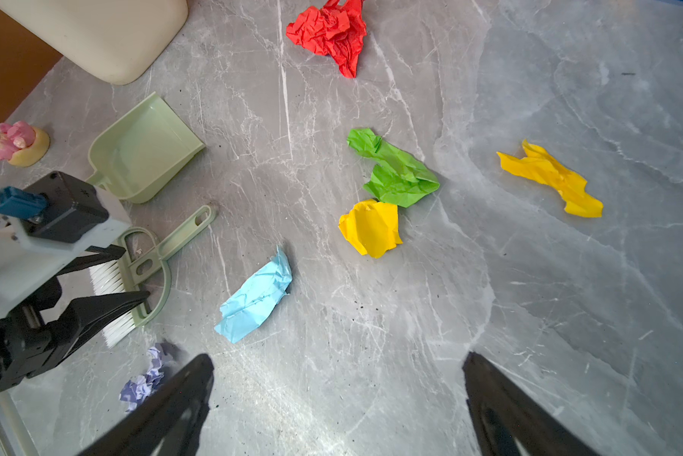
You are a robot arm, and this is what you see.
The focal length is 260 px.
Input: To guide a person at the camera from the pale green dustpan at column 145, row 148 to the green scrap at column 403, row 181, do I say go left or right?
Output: right
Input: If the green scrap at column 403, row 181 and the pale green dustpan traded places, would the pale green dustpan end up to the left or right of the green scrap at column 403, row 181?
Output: right
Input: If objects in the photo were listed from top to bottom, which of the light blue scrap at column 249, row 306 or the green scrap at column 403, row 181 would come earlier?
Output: the green scrap
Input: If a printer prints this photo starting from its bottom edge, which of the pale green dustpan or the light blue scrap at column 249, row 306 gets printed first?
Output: the light blue scrap
